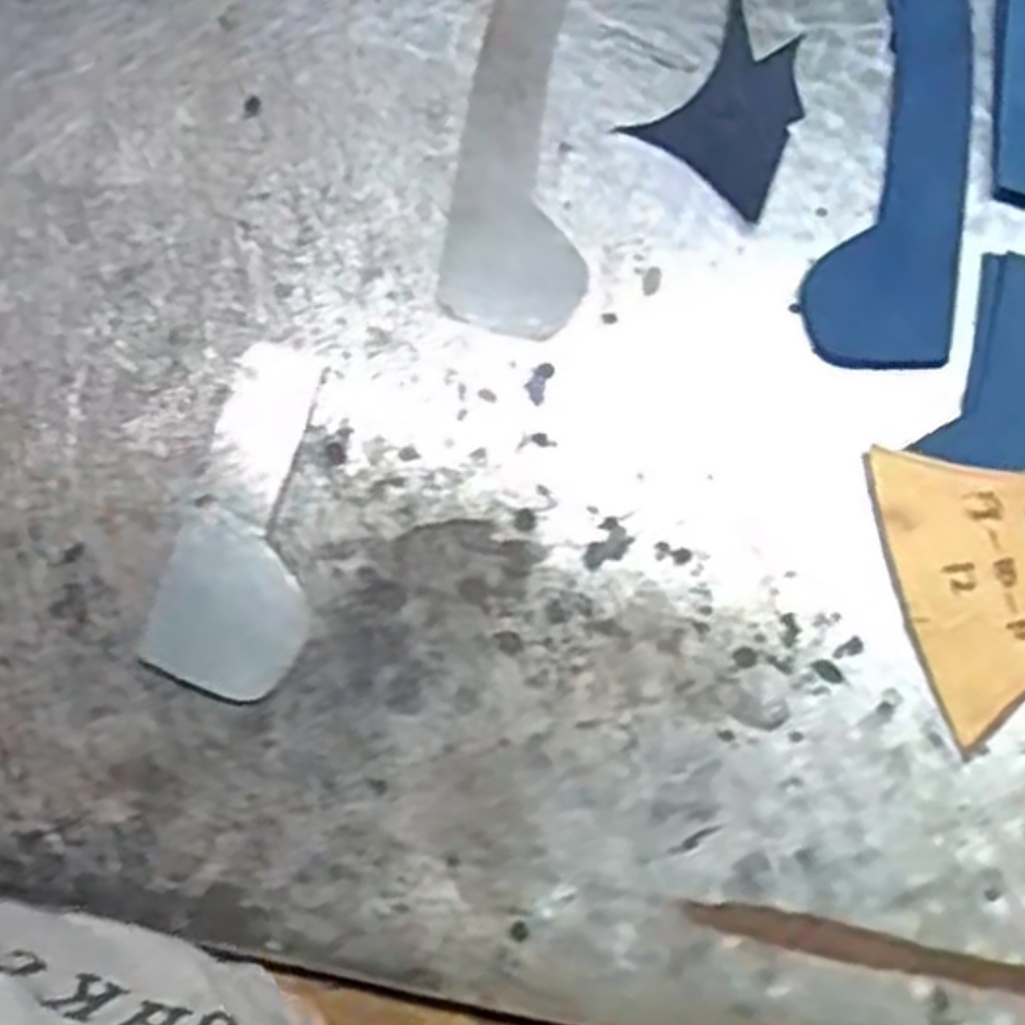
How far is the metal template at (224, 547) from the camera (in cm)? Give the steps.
Edges: (317, 357), (206, 694)
Physical size ≈ 14.9 cm
Apparent size = √((317 − 206)² + (694 − 357)²) = 355 px
Focal length ≈ 1190 px
Depth = focal length × physical size ÷ apparent size = 1190 × 14.9 ÷ 355 = 49.9 cm
